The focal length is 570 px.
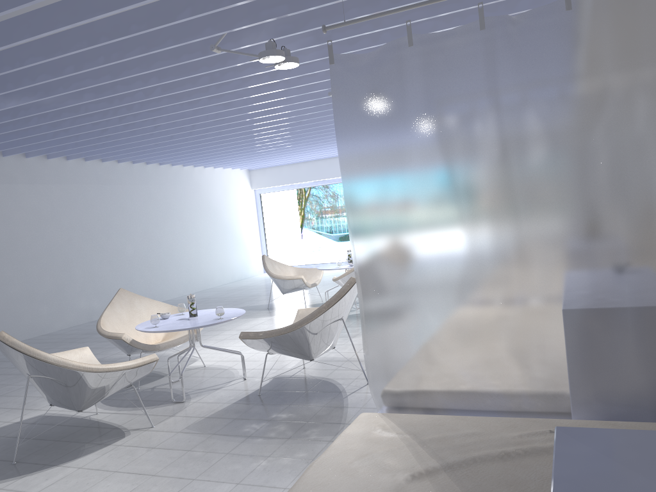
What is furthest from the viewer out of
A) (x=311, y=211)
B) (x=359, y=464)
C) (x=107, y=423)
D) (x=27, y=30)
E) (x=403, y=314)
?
(x=311, y=211)

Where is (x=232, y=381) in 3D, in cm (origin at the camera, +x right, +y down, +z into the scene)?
(-74, 106, 442)

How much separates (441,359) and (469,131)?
0.91 metres

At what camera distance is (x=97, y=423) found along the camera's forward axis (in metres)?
3.78

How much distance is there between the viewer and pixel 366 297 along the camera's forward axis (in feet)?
7.88

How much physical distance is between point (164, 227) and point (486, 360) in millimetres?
8980

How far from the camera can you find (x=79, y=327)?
8.16 metres

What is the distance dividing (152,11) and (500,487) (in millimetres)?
3215

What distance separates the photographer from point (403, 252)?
7.59ft

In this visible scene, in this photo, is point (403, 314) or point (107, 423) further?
point (107, 423)

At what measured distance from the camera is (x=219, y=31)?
12.1 feet

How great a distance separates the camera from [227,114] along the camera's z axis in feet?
21.5

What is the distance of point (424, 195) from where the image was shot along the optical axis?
89.0 inches

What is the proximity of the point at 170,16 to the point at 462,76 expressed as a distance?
2048mm

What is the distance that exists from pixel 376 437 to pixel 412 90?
1.33 m

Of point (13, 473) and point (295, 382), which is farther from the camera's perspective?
point (295, 382)

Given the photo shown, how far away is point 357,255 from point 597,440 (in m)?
1.45

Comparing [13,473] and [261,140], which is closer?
[13,473]

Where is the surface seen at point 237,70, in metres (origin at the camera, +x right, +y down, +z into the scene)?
(-0.77, -1.50, 4.85)

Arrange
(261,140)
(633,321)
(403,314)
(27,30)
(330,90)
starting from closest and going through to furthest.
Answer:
(633,321) → (403,314) → (27,30) → (330,90) → (261,140)

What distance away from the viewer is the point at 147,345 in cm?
454

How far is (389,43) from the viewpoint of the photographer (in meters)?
2.25

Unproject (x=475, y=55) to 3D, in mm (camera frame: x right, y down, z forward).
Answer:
(553, -717, 2136)
